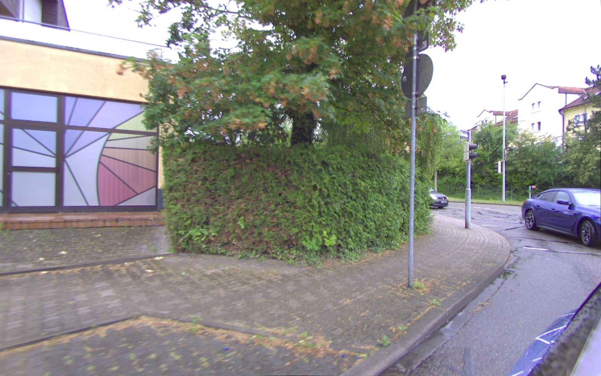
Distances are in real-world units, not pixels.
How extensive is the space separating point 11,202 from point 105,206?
6.32 feet

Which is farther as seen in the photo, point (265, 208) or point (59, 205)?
point (59, 205)

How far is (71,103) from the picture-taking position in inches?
311

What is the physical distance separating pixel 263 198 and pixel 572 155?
1349 inches

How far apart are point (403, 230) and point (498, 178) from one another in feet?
98.9

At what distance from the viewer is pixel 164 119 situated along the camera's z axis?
543 centimetres

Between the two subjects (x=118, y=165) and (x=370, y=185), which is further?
(x=118, y=165)

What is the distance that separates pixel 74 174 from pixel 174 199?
14.1ft

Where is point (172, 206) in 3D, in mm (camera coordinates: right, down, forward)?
(-2157, 364, 5422)

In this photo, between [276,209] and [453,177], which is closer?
[276,209]

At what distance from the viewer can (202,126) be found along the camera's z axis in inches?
154

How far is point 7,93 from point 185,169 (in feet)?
18.4

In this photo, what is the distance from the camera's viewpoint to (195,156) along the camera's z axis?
5.27m

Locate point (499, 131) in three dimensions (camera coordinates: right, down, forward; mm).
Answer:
(20877, -5260, 32015)

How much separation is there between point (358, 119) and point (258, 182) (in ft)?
12.5

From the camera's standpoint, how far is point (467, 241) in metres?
7.59

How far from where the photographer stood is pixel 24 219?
6.40 meters

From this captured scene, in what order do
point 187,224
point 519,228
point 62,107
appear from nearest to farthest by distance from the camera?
point 187,224 < point 62,107 < point 519,228

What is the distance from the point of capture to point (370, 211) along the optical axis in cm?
604

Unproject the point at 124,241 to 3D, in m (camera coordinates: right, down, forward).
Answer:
(-3.37, 1.07, 6.10)

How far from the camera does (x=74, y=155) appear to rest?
789 centimetres

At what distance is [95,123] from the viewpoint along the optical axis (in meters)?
8.09

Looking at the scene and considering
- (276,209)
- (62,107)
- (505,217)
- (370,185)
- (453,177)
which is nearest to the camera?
(276,209)
